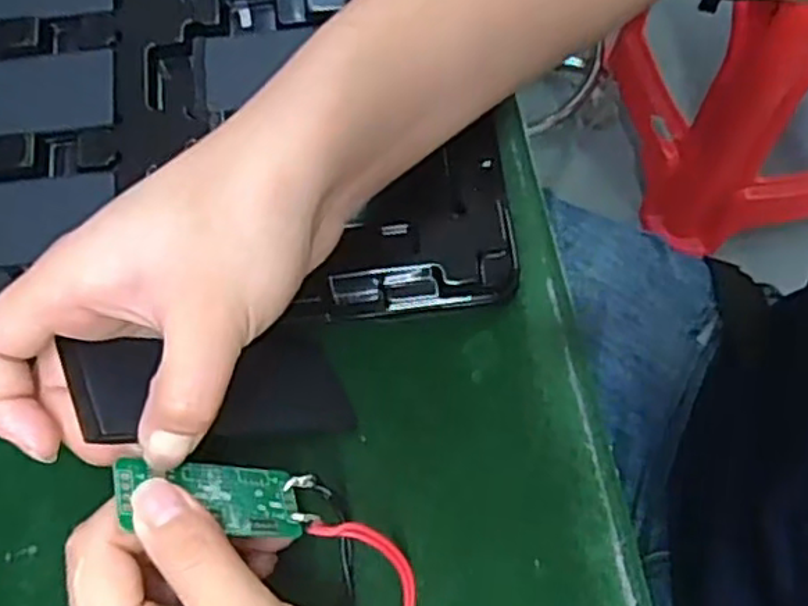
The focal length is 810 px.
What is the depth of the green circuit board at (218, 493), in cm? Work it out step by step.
Opposite edges: (115, 504), (312, 519)
Actual span ~ 5.9 cm
Span in pixels = sqrt((312 - 115)**2 + (519 - 504)**2) = 198 px
Distance = focal length * actual span / span in pixels = 810 * 5.9 / 198 = 24.1 cm
